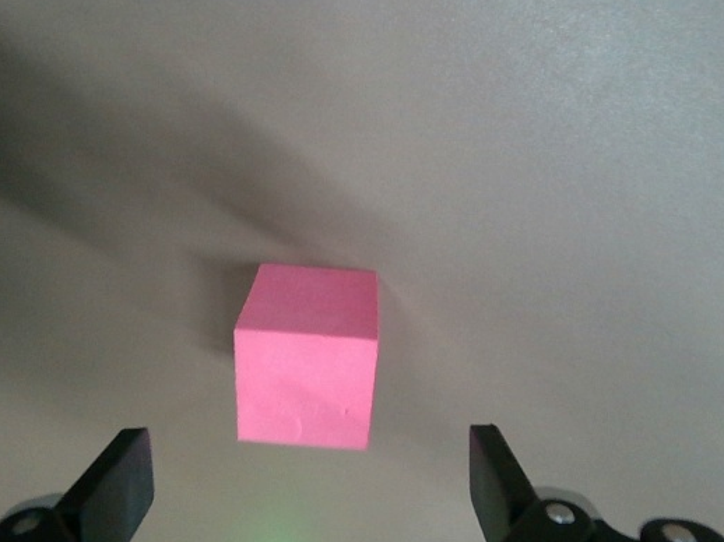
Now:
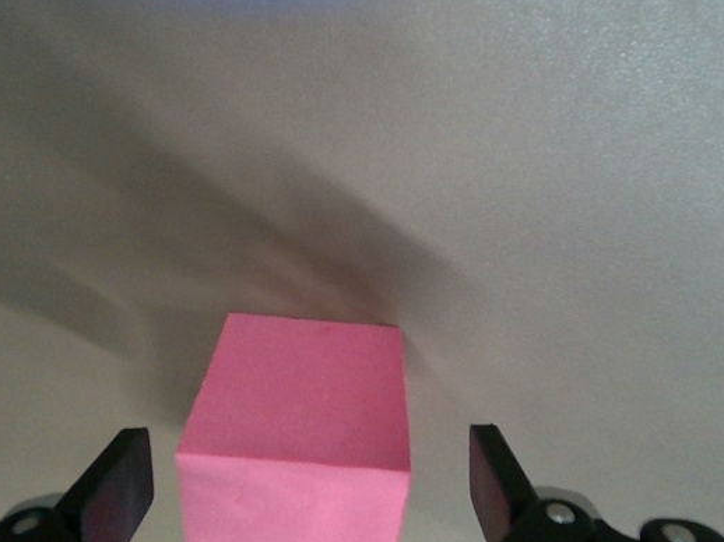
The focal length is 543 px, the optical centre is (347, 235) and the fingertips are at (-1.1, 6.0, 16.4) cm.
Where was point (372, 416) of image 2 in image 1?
[356, 314]
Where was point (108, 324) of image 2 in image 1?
[175, 272]
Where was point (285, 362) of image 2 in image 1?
[300, 288]
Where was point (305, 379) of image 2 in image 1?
[314, 296]
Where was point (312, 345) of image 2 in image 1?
[318, 280]
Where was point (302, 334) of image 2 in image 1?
[311, 275]
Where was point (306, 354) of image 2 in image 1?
[314, 285]
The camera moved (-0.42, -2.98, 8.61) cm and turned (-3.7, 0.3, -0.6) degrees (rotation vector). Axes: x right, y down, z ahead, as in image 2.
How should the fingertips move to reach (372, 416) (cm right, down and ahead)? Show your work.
Match in image 1: (356, 314)
Lens distortion: small
Corrected for the turn = (356, 314) rotated by (3.7, -0.3, 0.6) degrees = (352, 279)
Parallax in y = 279 - 416 = -137 px
Pixels from centre = 279 - 235 = 44 px
Depth = (focal length * move down - pixels from centre * move ahead) / parallax = (543 * (-2.98) - 44 * 8.61) / (-137) = (-1618.14 - 378.84) / (-137) = -1996.98 / (-137) = 14.6 cm
Right of the camera = (x - centre x) * depth / focal length = (372 - 347) * 14.6 / 543 = 0.7 cm
Down from the camera = (y - centre y) * depth / focal length = (416 - 235) * 14.6 / 543 = 4.9 cm
Offset = (right, down, depth) - fingertips = (0.7, 4.9, 14.6) - (-1.1, 6.0, 16.4) = (1.8, -1.1, -1.8) cm
If I closed now, would that point be between the fingertips? maybe
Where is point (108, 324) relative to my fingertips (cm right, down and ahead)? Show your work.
Match in image 1: (175, 272)
Lens distortion: small
Corrected for the turn = (175, 272) rotated by (3.7, -0.3, 0.6) degrees = (172, 235)
Parallax in y = 235 - 324 = -89 px
Pixels from centre = 235 - 235 = 0 px
Depth = (focal length * move down - pixels from centre * move ahead) / parallax = (543 * (-2.98) - 0 * 8.61) / (-89) = (-1618.14 - 0) / (-89) = -1618.14 / (-89) = 18.2 cm
Right of the camera = (x - centre x) * depth / focal length = (108 - 347) * 18.2 / 543 = -8.0 cm
Down from the camera = (y - centre y) * depth / focal length = (324 - 235) * 18.2 / 543 = 3.0 cm
Offset = (right, down, depth) - fingertips = (-8.0, 3.0, 18.2) - (-1.1, 6.0, 16.4) = (-6.9, -3.0, 1.8) cm
If I closed now, would that point be between the fingertips? no
